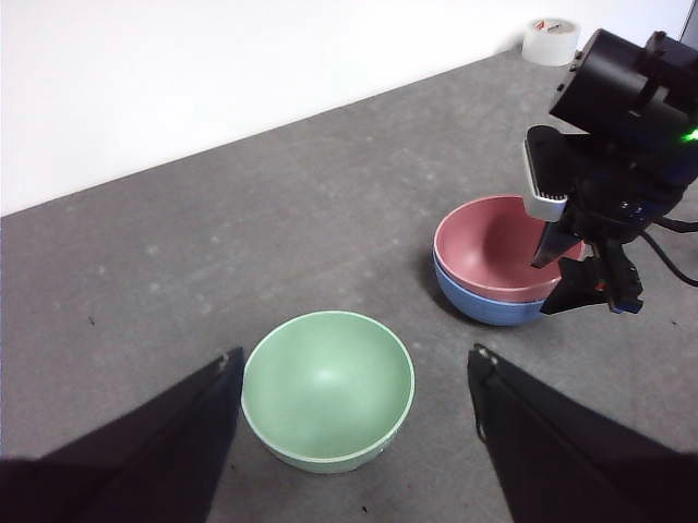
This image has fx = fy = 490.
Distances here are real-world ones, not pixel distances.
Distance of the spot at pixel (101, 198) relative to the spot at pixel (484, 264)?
56.0cm

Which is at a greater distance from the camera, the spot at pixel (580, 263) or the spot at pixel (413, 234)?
The spot at pixel (413, 234)

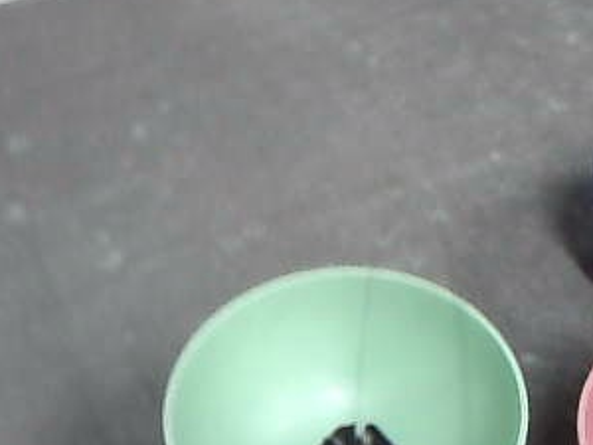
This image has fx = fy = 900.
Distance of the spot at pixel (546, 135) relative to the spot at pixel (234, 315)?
29.2cm

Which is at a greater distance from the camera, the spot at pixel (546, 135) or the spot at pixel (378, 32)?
The spot at pixel (378, 32)

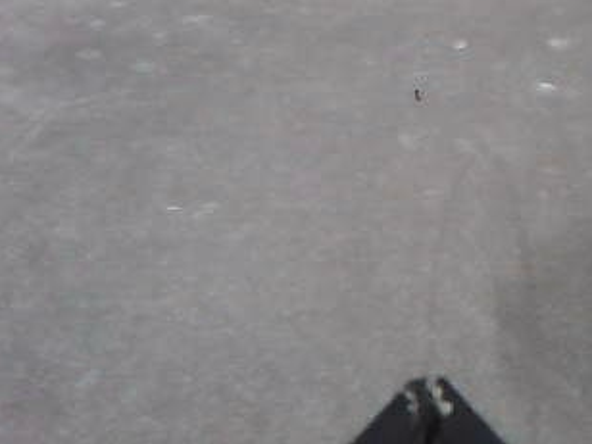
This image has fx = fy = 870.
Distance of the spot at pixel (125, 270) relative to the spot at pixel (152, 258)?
1.2cm

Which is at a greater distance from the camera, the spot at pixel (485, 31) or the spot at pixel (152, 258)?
The spot at pixel (485, 31)

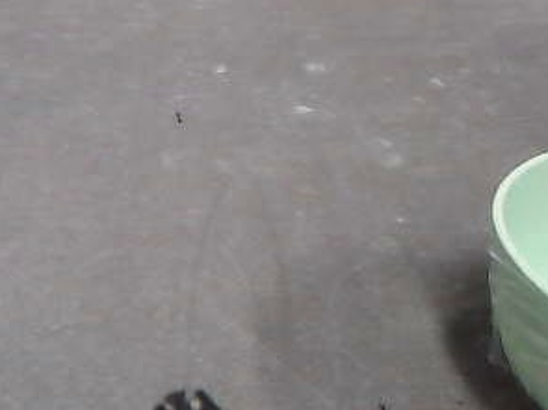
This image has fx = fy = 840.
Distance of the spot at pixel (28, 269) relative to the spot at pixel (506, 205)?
19.9cm

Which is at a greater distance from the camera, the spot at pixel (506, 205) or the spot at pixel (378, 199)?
The spot at pixel (378, 199)

